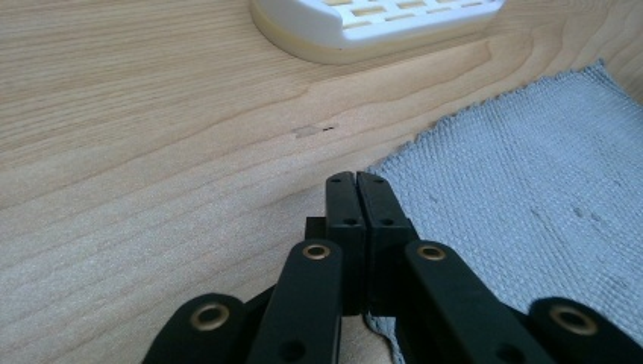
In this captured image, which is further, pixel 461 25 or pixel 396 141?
pixel 461 25

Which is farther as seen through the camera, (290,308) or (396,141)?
(396,141)

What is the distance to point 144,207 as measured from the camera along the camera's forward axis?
9.6 cm

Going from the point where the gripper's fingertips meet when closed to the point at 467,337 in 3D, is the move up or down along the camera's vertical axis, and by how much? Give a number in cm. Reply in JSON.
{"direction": "down", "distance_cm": 1.7}

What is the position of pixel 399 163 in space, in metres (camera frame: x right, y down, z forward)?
(0.032, -0.007, 0.131)

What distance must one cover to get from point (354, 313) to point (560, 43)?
0.841ft

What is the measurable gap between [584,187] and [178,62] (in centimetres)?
19.0

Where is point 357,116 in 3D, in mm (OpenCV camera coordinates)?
(16, -28, 139)

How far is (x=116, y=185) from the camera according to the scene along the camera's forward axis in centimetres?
9.7

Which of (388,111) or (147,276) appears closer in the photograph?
(147,276)

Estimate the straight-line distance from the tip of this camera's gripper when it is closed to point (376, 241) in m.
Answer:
0.037

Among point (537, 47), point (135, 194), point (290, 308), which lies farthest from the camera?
point (537, 47)

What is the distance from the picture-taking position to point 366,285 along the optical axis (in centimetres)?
8.0

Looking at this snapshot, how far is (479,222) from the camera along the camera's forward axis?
127 mm

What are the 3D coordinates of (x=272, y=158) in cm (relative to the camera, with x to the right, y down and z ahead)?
(-1.7, -0.8, 11.7)

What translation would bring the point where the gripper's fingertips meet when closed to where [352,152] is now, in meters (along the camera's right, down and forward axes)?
(0.002, -0.018, 0.016)

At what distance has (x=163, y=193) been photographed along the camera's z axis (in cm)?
10.0

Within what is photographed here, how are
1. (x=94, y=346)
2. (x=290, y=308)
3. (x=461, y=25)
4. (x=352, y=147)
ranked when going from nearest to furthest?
(x=290, y=308), (x=94, y=346), (x=352, y=147), (x=461, y=25)

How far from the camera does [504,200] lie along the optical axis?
13.6 cm

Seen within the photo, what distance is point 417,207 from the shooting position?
122 millimetres

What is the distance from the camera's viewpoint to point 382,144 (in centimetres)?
13.5

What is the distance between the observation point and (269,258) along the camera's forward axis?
0.098 m

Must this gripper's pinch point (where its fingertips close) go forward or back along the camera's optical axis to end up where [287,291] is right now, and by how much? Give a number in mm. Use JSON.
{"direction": "back", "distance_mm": 53}

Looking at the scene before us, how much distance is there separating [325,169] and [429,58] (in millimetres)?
101

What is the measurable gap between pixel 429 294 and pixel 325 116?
0.091 m

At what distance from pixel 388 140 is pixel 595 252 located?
0.320ft

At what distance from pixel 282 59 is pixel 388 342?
11.9cm
